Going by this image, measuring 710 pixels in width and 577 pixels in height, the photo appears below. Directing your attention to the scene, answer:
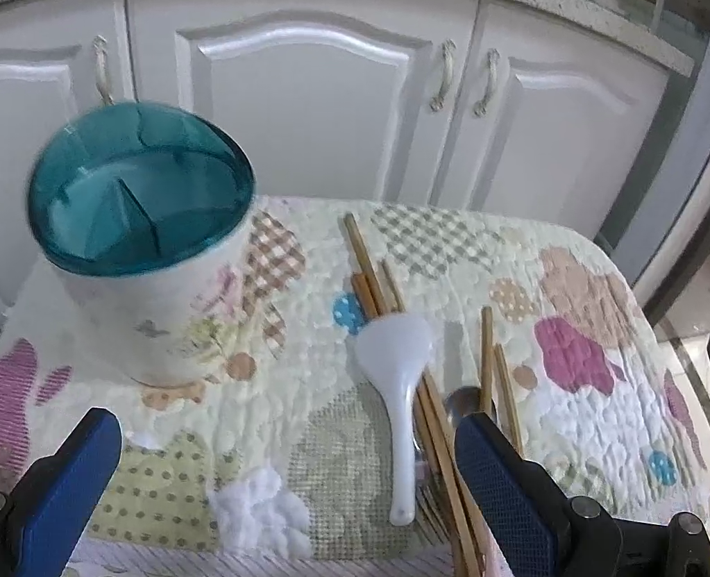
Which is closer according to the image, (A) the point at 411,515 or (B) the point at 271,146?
(A) the point at 411,515

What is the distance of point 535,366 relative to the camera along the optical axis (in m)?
0.307

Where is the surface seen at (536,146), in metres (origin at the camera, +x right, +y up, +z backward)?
(0.309, 0.235, -0.646)

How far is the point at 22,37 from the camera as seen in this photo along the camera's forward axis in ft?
1.117

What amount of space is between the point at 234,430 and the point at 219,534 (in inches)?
2.52

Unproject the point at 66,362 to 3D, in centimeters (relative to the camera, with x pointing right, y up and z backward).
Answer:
(-19.4, -5.0, -24.0)

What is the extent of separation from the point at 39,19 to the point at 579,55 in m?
0.744

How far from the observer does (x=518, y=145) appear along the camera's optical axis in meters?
0.639

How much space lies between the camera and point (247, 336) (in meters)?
0.283

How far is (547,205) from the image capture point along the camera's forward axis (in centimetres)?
75.2

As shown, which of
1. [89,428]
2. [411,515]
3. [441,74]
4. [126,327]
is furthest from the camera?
[441,74]

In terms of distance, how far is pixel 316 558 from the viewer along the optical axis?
19.1 centimetres

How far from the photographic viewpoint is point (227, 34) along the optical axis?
17.06 inches

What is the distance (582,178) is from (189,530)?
81.9 centimetres

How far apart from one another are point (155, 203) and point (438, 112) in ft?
1.510

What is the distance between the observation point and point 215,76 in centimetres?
46.9

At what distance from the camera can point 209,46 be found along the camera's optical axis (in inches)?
17.25

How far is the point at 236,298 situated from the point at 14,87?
0.484 metres

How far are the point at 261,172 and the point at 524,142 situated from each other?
42.3 cm

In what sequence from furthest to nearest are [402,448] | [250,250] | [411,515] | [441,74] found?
[441,74], [250,250], [402,448], [411,515]

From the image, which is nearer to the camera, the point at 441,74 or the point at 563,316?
the point at 563,316

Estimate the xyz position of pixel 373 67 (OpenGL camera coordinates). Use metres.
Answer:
(0.033, 0.286, -0.507)

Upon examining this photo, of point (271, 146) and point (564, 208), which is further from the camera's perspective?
point (564, 208)
